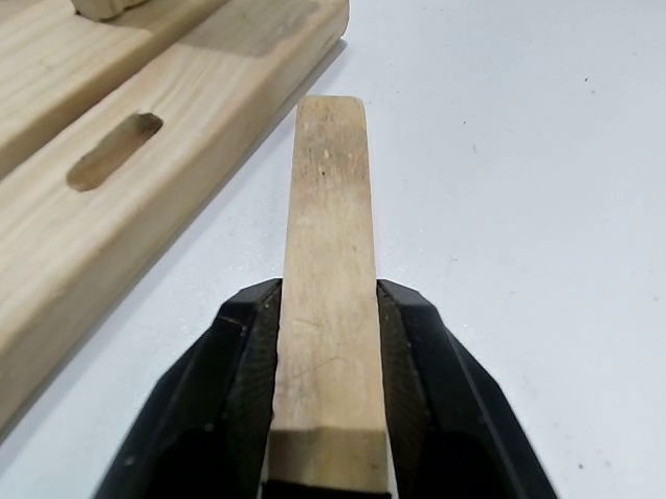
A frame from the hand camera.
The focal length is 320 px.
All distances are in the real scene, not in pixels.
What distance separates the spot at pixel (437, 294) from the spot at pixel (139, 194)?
3.4 inches
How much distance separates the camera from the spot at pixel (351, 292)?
3.6 inches
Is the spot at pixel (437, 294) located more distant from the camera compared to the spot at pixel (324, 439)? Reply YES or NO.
YES
